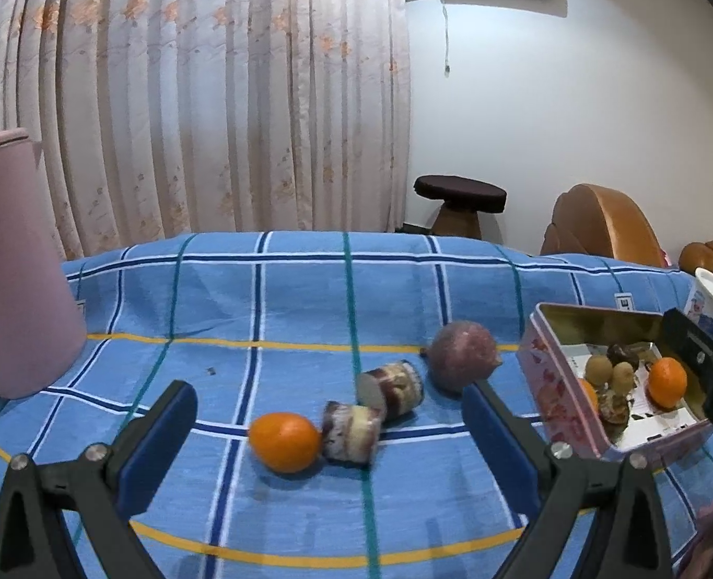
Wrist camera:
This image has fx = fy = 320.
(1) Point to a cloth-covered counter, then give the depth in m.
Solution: (285, 301), 0.259 m
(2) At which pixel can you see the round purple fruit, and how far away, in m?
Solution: (462, 364), 0.195 m
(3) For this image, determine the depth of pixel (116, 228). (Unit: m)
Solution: Around 0.699 m.
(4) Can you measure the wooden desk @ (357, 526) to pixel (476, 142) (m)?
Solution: There isn't a wooden desk in this view.
